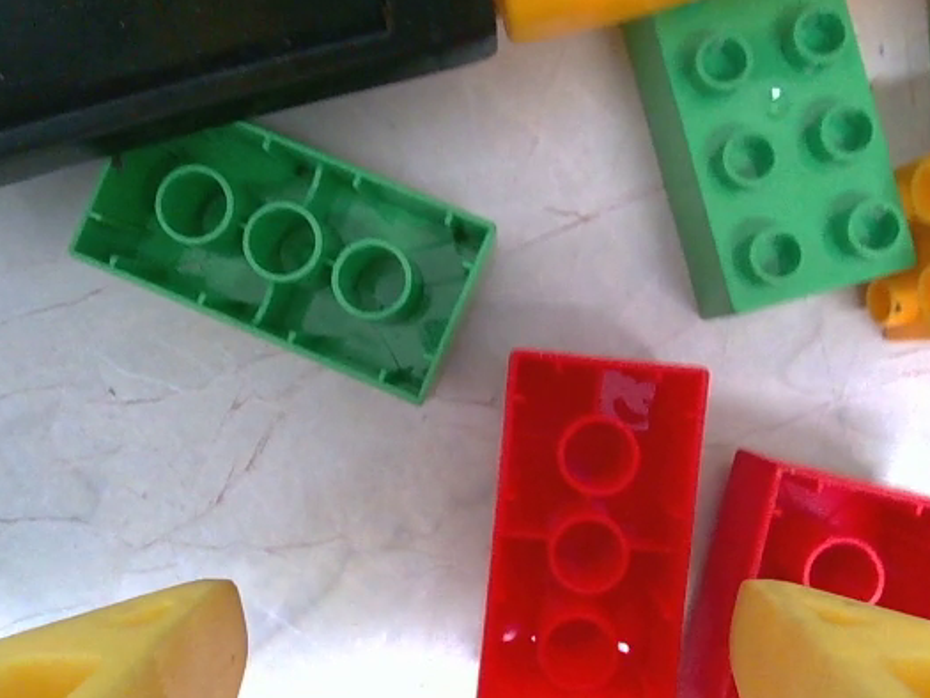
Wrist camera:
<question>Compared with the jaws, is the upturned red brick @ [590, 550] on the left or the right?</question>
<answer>Right</answer>
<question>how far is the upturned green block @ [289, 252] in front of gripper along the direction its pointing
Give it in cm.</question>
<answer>5.8 cm</answer>
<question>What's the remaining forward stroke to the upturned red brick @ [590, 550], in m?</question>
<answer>0.022 m</answer>
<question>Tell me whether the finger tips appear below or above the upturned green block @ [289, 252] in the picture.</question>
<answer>Below</answer>
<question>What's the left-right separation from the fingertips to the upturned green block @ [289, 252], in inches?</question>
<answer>1.4 in to the left</answer>
